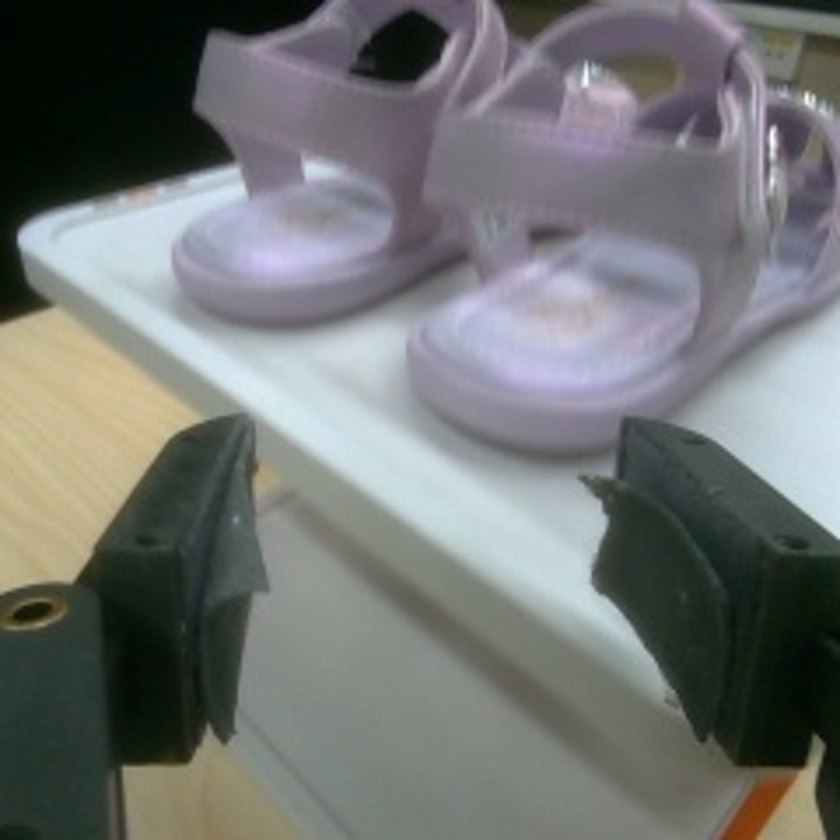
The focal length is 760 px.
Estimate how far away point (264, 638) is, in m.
0.31
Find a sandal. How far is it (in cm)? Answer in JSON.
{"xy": [701, 187], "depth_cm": 13.9}
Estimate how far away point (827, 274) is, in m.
0.20
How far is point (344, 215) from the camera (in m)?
0.20
